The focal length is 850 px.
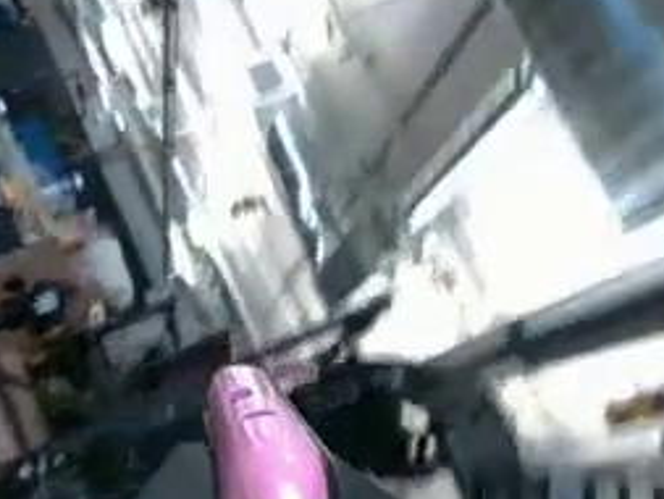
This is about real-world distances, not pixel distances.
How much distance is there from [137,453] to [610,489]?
38.6 cm

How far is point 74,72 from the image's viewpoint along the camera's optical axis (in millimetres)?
4701

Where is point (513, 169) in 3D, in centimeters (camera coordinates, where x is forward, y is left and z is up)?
(373.0, -71.1, 31.6)

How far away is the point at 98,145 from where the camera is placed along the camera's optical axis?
4712 mm

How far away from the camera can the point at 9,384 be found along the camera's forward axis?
2.092 m

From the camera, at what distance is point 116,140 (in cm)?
474.2

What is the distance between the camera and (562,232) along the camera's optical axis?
354.9cm

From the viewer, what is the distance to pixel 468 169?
3962 mm

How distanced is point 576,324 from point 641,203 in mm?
413

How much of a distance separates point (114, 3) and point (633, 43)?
3.060 meters

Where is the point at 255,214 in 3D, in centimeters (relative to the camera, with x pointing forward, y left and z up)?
(493.1, 45.2, 20.1)

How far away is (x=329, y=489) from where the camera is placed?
0.088 metres

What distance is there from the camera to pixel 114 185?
4.718 metres

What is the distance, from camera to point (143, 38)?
480.6 cm

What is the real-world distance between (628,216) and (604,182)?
12.9 cm

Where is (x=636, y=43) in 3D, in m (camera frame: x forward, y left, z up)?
(2.645, -0.825, 0.565)
